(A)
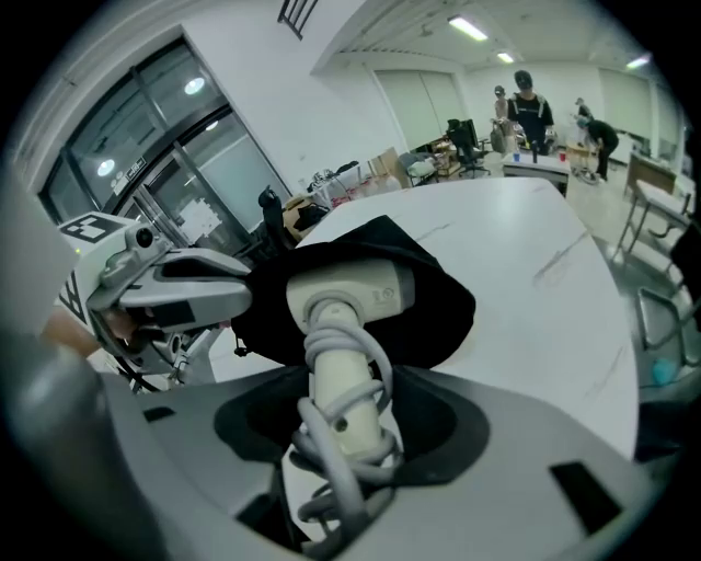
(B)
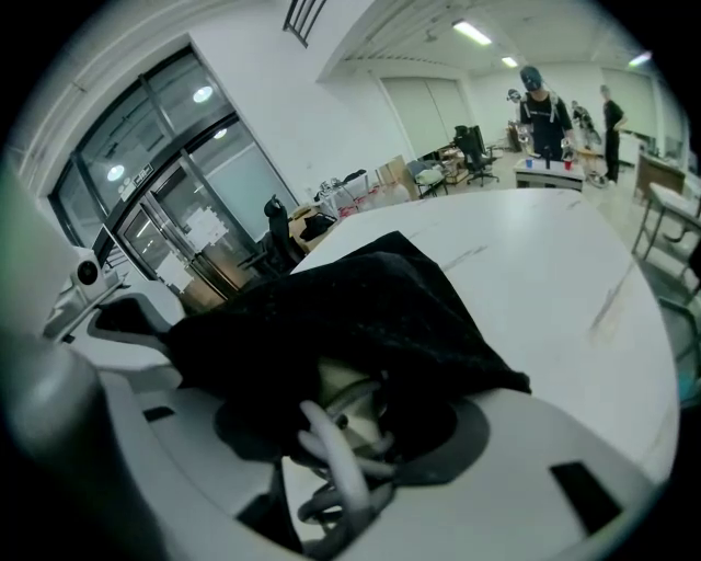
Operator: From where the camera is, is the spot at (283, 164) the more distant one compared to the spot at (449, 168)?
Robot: Nope
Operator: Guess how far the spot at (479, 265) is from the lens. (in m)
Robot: ~0.19 metres
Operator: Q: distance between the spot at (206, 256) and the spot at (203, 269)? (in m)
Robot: ~0.21 metres
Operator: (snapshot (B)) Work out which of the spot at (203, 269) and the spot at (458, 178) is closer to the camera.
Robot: The spot at (203, 269)
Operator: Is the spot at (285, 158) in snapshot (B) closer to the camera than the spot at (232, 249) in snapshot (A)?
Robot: Yep
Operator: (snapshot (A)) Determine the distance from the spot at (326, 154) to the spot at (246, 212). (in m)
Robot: ~1.48 metres
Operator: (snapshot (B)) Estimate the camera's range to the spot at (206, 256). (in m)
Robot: ~1.98 metres
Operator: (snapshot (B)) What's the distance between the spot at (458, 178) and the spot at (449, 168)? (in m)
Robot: ~0.29 metres
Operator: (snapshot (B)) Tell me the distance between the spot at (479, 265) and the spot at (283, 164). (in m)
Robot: ~2.53 metres
